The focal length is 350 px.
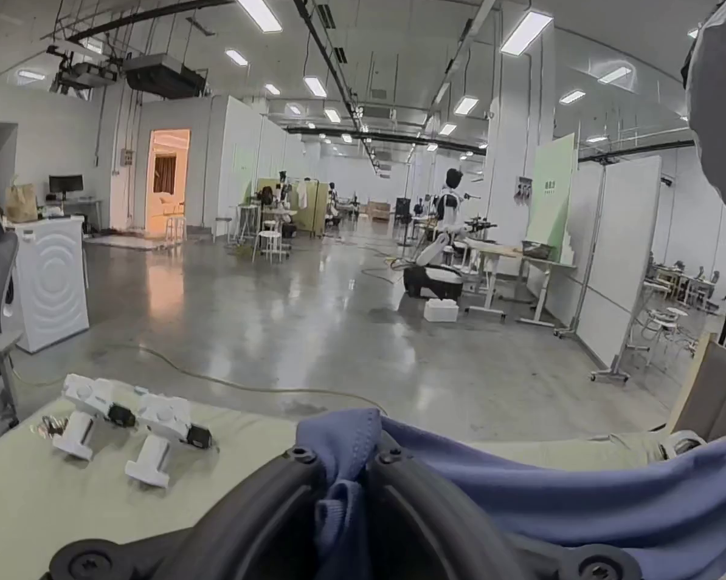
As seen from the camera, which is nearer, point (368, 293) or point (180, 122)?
point (368, 293)

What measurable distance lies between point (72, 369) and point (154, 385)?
0.565m

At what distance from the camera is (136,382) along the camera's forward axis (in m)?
1.591

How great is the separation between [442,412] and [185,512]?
5.078 feet

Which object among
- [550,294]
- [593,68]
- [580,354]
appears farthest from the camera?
[593,68]

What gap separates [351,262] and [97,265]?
151.86 inches

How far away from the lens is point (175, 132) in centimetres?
590.9

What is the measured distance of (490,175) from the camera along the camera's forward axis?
5.473m

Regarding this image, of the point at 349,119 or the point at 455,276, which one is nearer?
the point at 455,276

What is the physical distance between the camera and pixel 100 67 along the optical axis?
4392 millimetres

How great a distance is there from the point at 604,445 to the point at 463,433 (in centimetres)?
86.8

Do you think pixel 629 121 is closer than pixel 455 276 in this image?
No

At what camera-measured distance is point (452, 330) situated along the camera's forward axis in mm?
3151

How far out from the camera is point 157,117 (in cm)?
577.8

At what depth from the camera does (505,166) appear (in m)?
5.376

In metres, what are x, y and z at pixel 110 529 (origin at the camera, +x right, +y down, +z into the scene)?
(-0.453, 0.442, 0.415)

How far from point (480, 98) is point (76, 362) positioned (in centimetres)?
751.8

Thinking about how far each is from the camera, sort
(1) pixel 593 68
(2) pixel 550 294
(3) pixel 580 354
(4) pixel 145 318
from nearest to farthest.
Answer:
(4) pixel 145 318 → (3) pixel 580 354 → (2) pixel 550 294 → (1) pixel 593 68

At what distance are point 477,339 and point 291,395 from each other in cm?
184.1

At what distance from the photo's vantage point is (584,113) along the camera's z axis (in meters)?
5.533

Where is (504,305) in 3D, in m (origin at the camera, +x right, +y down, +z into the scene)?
(1.777, 0.192, 4.101)

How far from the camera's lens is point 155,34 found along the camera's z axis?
483.0cm

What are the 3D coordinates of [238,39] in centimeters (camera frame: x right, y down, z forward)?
(-258.1, -530.8, 571.2)
